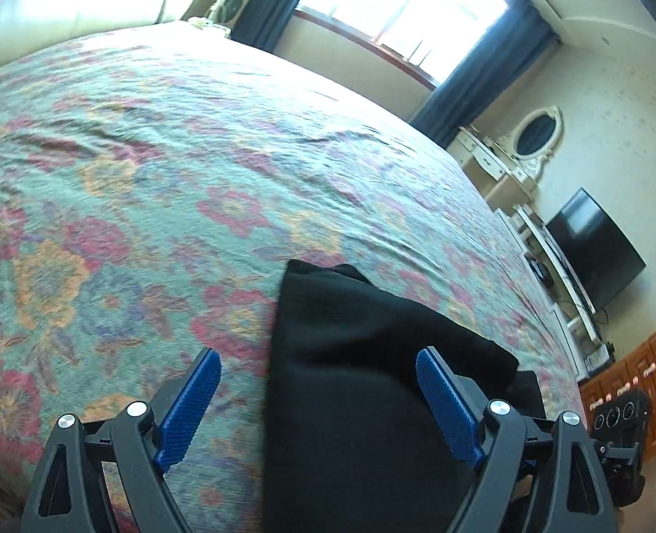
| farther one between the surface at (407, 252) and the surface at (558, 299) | The surface at (558, 299). |
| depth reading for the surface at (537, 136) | 212.0 centimetres. |
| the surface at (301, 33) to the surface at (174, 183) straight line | 302.2 centimetres. |
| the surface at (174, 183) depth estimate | 25.8 centimetres. |
